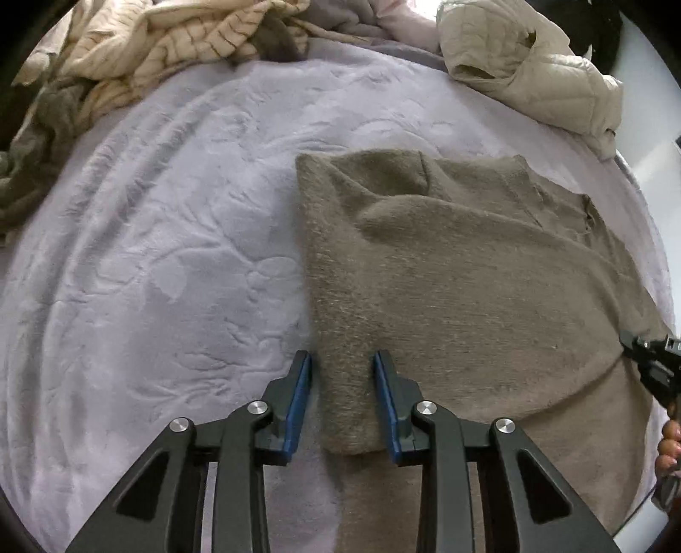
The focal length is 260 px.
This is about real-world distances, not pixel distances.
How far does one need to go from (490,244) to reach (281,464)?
16.0 cm

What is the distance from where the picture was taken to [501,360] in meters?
0.116

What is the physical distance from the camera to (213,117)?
146mm

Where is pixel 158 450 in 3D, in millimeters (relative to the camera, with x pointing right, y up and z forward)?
(-54, -47, 50)

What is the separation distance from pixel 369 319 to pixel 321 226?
0.050 m

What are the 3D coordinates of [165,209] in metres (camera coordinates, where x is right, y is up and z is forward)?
(-0.102, 0.045, 0.119)

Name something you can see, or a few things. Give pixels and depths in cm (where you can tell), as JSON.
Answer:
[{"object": "olive garment", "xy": [33, 149]}, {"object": "beige quilted jacket", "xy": [531, 72]}, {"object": "fuzzy grey-brown sweater", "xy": [468, 277], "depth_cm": 13.3}, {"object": "sleeve strip", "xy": [344, 395], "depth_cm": 10.2}, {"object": "lavender blanket", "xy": [149, 255], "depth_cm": 10.9}]

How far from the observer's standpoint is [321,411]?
10.2 centimetres

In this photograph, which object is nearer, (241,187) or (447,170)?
(241,187)

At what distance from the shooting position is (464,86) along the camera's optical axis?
220mm

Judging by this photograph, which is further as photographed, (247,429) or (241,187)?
(241,187)

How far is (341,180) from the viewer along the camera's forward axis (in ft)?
0.459

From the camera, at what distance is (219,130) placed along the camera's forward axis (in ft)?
0.470

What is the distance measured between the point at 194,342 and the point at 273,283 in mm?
46

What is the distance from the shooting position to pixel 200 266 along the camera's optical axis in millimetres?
112

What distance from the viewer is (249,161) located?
0.138 meters

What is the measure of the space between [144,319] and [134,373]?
0.089 ft

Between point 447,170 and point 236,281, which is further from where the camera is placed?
point 447,170
